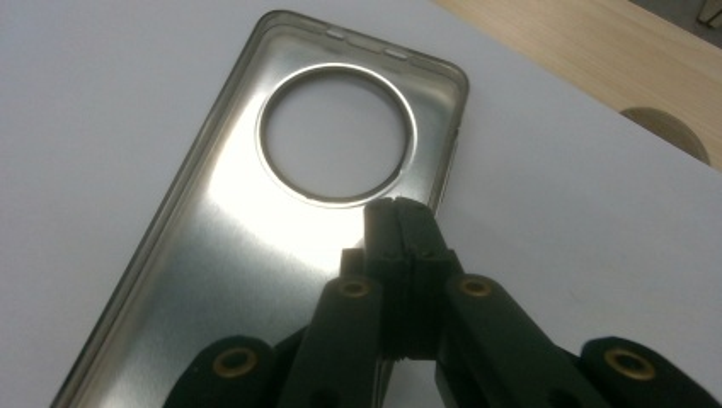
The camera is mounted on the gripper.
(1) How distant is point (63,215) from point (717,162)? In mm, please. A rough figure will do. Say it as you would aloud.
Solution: two hundred seventy millimetres
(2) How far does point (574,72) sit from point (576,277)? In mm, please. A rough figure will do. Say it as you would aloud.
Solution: one hundred twelve millimetres
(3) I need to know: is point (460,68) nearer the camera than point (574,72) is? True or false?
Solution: true
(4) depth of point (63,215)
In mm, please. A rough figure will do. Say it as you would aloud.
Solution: one hundred twenty millimetres
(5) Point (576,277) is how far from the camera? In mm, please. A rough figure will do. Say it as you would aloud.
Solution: one hundred twenty-seven millimetres
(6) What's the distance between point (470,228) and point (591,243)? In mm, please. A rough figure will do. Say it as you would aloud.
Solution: forty-four millimetres
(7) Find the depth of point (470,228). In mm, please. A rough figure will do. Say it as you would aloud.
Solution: one hundred thirty millimetres
